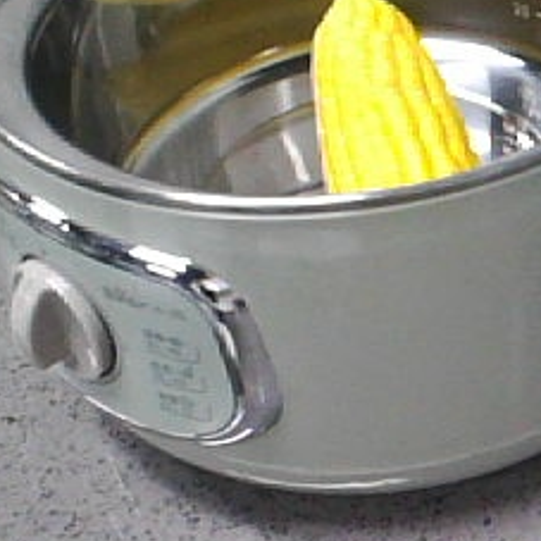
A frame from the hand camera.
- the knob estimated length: 3.7 cm.
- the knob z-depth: 33.1 cm.
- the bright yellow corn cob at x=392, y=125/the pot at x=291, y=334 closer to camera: The pot.
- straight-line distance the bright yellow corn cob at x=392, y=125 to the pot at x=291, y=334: 9.4 cm.
